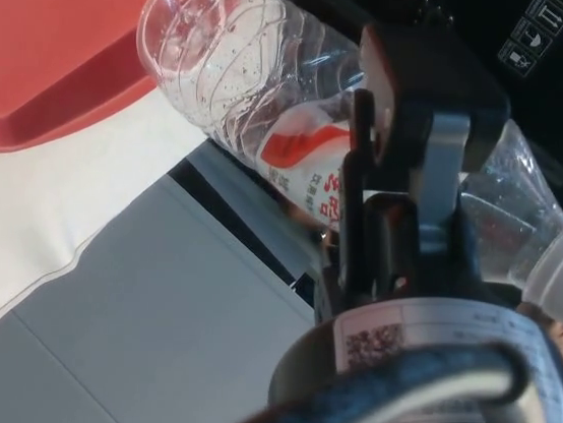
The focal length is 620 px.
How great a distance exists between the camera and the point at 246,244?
123.8 centimetres

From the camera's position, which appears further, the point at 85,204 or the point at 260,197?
the point at 260,197

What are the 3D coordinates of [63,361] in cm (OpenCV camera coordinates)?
(-38.9, 26.8, 111.7)

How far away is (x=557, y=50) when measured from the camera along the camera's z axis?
5.305 ft

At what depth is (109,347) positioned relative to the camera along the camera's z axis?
1.127m

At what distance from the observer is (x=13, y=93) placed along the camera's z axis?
1.301 feet

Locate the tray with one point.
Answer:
(54, 32)

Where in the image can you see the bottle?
(257, 73)

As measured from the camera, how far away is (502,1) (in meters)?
1.635

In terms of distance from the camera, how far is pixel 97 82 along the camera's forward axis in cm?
43.2

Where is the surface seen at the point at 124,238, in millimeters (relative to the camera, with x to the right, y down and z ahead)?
(-307, 53, 1218)

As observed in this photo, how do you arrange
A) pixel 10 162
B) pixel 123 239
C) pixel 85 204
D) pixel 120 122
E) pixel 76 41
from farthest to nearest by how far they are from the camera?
pixel 123 239 > pixel 85 204 > pixel 120 122 > pixel 10 162 > pixel 76 41

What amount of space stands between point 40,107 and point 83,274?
0.826m

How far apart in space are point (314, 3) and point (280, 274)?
108.5 cm

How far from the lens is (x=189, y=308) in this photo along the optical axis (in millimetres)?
1154

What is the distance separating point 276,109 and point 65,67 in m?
0.248

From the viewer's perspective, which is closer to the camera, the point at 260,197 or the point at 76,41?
the point at 76,41

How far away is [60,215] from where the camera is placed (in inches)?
21.73

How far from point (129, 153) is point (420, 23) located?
1345mm
